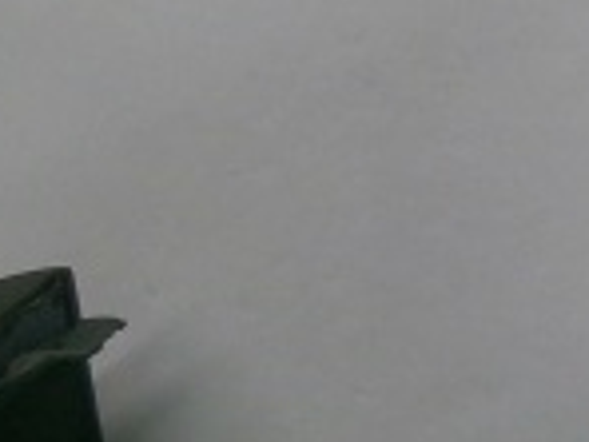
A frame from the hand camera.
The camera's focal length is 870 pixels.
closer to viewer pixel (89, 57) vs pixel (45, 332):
pixel (45, 332)
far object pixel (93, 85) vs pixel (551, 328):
pixel (93, 85)
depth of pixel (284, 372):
10.2 cm
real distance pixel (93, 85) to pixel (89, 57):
0.5 cm
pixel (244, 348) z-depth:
10.5 cm
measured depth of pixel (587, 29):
11.9 cm
